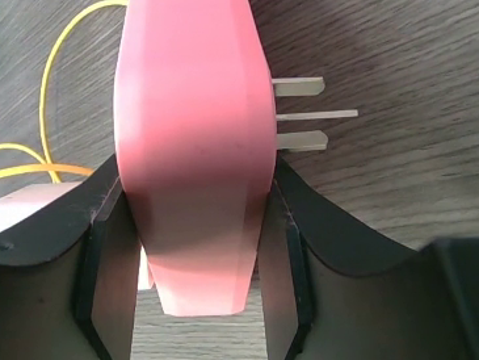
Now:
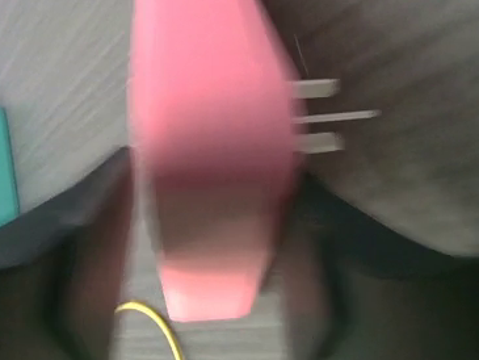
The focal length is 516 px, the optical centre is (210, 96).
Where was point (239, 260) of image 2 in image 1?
moved
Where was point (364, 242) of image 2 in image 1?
on the gripper
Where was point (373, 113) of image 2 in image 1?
moved
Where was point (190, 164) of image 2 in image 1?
moved
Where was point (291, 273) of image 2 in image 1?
on the gripper
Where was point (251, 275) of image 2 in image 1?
moved
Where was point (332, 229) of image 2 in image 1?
on the gripper
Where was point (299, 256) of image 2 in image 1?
on the gripper
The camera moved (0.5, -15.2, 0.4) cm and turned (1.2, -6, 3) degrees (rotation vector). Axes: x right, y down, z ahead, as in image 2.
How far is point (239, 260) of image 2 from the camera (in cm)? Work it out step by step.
In image 1: it moved, so can't triangulate
Depth ~ 13.3 cm
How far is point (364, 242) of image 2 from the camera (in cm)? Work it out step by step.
In image 1: it moves with the camera, so can't triangulate
Depth ~ 7.9 cm
